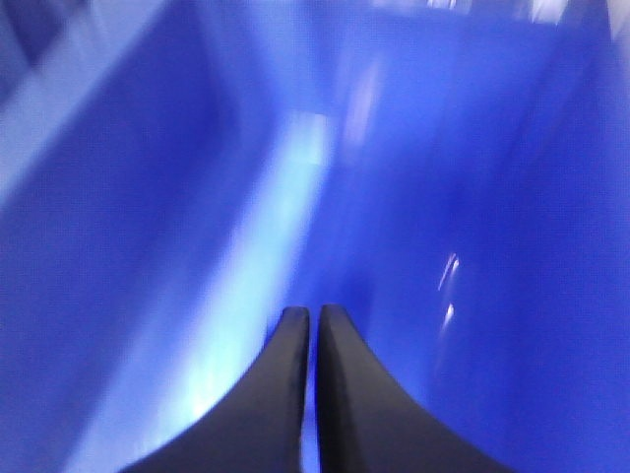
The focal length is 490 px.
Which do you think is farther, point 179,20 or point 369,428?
point 179,20

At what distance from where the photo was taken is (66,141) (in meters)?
0.309

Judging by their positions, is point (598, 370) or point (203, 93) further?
point (203, 93)

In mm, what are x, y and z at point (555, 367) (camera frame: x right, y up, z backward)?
(148, -90, -301)

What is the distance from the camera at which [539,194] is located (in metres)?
0.413

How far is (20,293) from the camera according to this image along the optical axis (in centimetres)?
29.7

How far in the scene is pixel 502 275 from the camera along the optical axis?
0.448 m

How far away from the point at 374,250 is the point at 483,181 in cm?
13.2

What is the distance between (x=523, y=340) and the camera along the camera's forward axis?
0.369 metres

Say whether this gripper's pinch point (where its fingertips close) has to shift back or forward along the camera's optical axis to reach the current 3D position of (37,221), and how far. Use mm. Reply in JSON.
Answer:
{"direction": "forward", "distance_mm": 177}

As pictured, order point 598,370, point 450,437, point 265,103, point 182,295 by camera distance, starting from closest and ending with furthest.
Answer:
point 450,437 < point 598,370 < point 182,295 < point 265,103

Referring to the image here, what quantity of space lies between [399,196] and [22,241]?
0.345m

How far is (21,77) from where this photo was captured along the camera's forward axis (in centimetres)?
46.6

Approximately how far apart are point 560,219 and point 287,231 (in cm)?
24.2

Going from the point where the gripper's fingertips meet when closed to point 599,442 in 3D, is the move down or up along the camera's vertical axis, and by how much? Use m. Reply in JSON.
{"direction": "down", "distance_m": 0.073}

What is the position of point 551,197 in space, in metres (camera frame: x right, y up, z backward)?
(0.187, 0.018, -0.386)

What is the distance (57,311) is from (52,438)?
0.310 feet

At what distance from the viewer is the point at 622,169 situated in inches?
11.47

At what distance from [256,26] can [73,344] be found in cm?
29.7

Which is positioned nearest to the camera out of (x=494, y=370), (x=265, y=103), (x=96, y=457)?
(x=96, y=457)

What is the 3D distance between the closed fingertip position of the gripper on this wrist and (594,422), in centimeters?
19.2

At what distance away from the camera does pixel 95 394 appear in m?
0.381

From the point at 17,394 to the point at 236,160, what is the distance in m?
0.307

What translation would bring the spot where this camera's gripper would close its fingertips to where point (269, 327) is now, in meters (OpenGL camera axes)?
(-0.039, -0.062, -0.298)

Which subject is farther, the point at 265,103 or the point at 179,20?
the point at 265,103

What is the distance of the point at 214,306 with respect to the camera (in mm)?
430

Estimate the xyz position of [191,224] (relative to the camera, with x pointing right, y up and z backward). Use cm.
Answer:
(-12.3, -0.4, -48.8)
